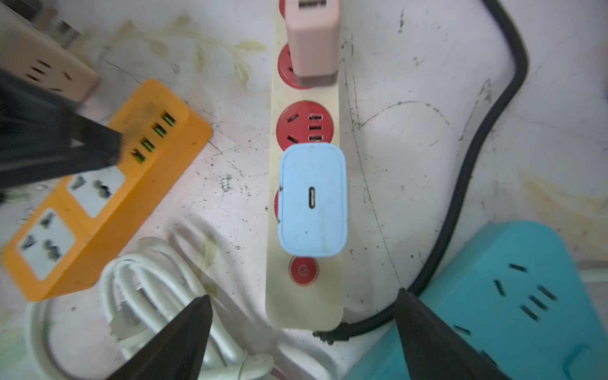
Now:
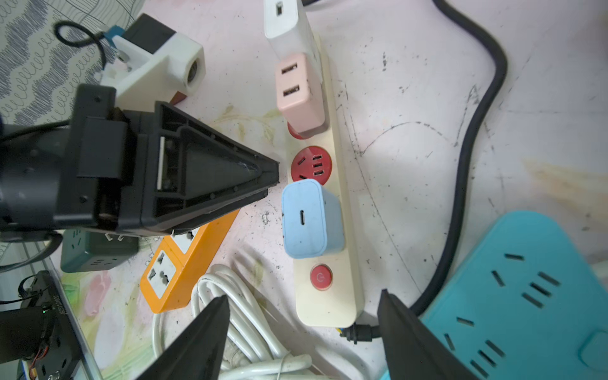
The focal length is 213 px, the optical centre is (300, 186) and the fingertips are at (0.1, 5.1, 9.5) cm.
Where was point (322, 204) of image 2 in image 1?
[344, 184]
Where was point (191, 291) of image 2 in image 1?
[101, 269]
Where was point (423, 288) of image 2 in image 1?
[406, 285]
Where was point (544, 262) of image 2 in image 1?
[545, 276]
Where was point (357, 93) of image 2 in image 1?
[364, 51]
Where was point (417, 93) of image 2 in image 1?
[431, 70]
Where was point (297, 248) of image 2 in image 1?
[301, 241]
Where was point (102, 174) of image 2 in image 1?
out of view
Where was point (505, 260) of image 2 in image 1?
[509, 270]
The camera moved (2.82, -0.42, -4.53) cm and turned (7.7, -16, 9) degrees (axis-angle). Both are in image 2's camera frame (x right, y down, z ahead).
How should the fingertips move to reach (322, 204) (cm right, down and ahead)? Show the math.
Same point in image 1: (344, 184)
Lens distortion: small
Corrected for the turn = (344, 184) rotated by (-7.7, 16, -9) degrees = (413, 201)
Shift in x = 413 − 322 = 91 px
Pixels from centre = 413 − 300 = 113 px
Depth = (focal length × move right − pixels from centre × move ahead) ÷ shift = (213 × 2.82 − 113 × (-4.53)) ÷ 91 = (600.66 − (-511.89)) ÷ 91 = 1112.55 ÷ 91 = 12.2 cm
Right of the camera = (x − centre x) × depth ÷ focal length = (322 − 300) × 12.2 ÷ 213 = 1.3 cm
Down from the camera = (y − centre y) × depth ÷ focal length = (204 − 186) × 12.2 ÷ 213 = 1.0 cm
Offset = (right, down, depth) − fingertips = (1.3, 1.0, 12.2) − (0.1, 5.1, 9.5) = (1.2, -4.1, 2.7) cm
Between the fingers? no
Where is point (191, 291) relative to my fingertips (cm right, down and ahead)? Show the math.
Same point in image 1: (101, 269)
Lens distortion: small, but non-square pixels can throw off triangulation
Depth ≈ 23.2 cm
Right of the camera ≈ -12.0 cm
Down from the camera ≈ 10.7 cm
Offset = (right, down, depth) − fingertips = (-12.0, 10.7, 23.2) − (0.1, 5.1, 9.5) = (-12.1, 5.6, 13.7) cm
Between the fingers? no
